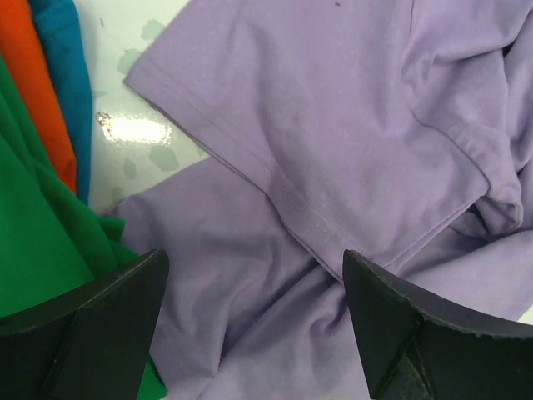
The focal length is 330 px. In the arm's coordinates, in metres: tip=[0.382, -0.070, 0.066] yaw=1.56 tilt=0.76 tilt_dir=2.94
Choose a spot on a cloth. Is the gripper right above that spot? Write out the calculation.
Cloth: at (56, 21)
Going straight down, the gripper lands at: (241, 232)
Offset right in the picture ≈ -0.090 m
Offset up in the picture ≈ 0.109 m
Picture right, in the arm's axes = (cos(yaw), sin(yaw)) = (cos(1.56), sin(1.56)) = (0.011, 1.000)
Picture up, in the arm's axes = (-sin(yaw), cos(yaw)) = (-1.000, 0.011)
Move = offset right × picture right + offset up × picture up = -0.090 × (0.011, 1.000) + 0.109 × (-1.000, 0.011) = (-0.110, -0.089) m
New position = tip + move = (0.382, -0.070) + (-0.110, -0.089) = (0.272, -0.159) m
Length of the move = √((-0.110)² + (-0.089)²) = 0.141 m
Lined up (within 0.02 m)? 0.141 ≥ 0.02, so no
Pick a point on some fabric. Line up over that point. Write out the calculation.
Fabric: at (21, 50)
Going straight down, the gripper lands at: (241, 232)
Offset right in the picture ≈ -0.100 m
Offset up in the picture ≈ 0.091 m
Picture right, in the arm's axes = (cos(yaw), sin(yaw)) = (cos(1.56), sin(1.56)) = (0.011, 1.000)
Picture up, in the arm's axes = (-sin(yaw), cos(yaw)) = (-1.000, 0.011)
Move = offset right × picture right + offset up × picture up = -0.100 × (0.011, 1.000) + 0.091 × (-1.000, 0.011) = (-0.092, -0.099) m
New position = tip + move = (0.382, -0.070) + (-0.092, -0.099) = (0.290, -0.169) m
Length of the move = √((-0.092)² + (-0.099)²) = 0.135 m
Lined up to begin with (within 0.02 m)? 0.135 ≥ 0.02, so no
